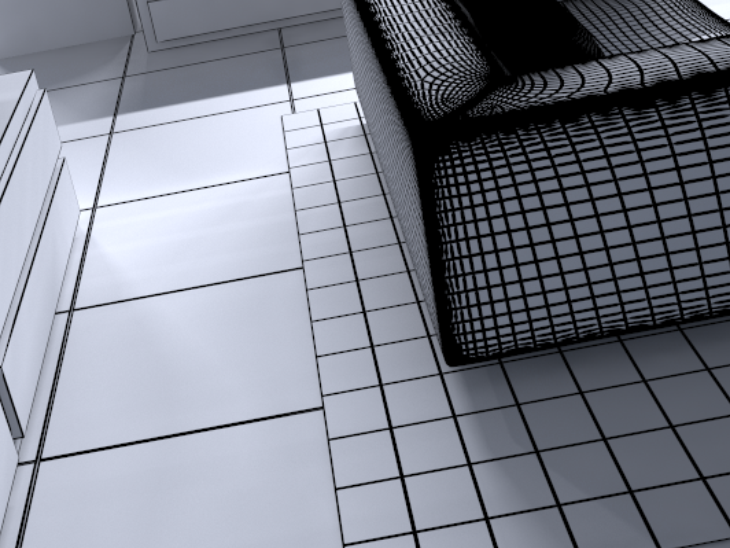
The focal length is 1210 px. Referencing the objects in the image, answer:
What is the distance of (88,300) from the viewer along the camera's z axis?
2.91m

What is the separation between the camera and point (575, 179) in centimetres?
213

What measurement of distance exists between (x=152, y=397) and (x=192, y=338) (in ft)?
0.74

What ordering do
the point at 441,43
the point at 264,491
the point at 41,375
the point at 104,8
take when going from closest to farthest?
the point at 264,491, the point at 441,43, the point at 41,375, the point at 104,8

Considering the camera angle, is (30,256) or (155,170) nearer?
(30,256)

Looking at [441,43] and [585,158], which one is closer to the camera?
[585,158]

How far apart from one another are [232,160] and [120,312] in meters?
0.88

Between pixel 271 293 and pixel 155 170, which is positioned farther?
pixel 155 170

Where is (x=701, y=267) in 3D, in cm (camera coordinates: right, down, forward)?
(62, -1, 224)

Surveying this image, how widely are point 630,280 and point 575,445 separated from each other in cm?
33

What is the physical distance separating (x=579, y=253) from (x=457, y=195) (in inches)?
10.2

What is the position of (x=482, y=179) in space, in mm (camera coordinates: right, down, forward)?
(203, -165, 2105)

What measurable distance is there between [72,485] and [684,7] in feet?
6.55

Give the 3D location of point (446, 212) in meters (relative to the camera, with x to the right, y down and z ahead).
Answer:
(0.14, -0.11, 2.13)

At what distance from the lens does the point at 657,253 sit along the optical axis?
2.22m

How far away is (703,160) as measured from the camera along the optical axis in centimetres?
214

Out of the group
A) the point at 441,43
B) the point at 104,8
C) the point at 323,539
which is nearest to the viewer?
the point at 323,539

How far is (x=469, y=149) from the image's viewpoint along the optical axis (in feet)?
6.83

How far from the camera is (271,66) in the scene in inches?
170

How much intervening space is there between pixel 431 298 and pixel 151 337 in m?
0.74

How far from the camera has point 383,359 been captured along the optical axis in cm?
247

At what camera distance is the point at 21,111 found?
2898mm

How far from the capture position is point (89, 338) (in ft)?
8.98
